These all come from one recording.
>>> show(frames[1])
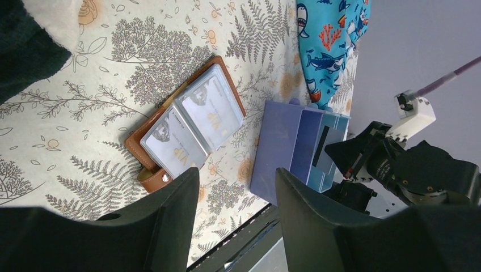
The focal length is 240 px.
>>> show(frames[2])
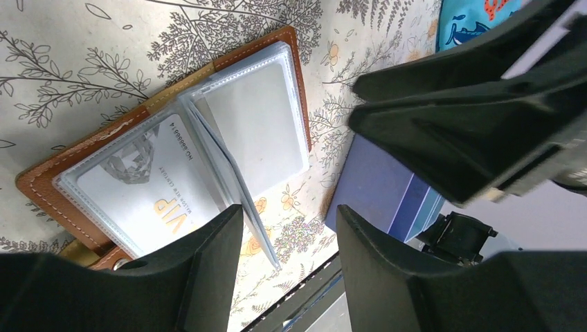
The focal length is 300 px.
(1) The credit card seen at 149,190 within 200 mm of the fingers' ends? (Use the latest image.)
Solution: Yes.
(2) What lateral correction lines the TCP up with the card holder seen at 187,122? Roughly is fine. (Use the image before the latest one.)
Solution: Roughly 63 mm left.
